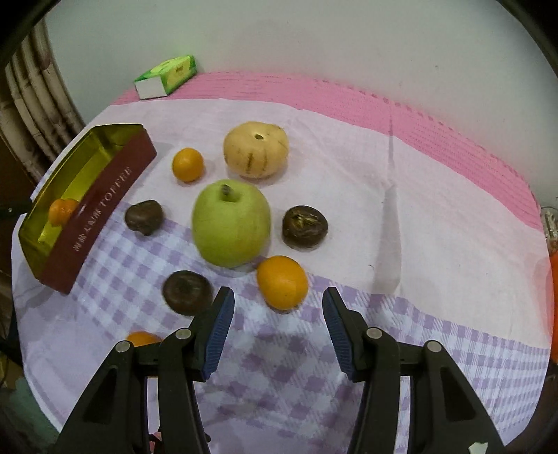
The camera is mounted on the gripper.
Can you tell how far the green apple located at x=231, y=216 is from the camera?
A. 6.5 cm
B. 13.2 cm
B.
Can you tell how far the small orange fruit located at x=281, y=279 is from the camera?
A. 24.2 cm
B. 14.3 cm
B.
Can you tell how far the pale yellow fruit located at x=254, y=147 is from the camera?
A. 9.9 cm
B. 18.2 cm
B.
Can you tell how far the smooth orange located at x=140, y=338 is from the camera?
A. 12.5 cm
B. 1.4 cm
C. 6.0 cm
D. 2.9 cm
A.
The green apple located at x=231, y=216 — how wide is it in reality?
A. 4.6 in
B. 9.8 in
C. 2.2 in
C.
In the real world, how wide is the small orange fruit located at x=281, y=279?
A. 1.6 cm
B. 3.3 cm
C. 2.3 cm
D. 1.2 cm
B.
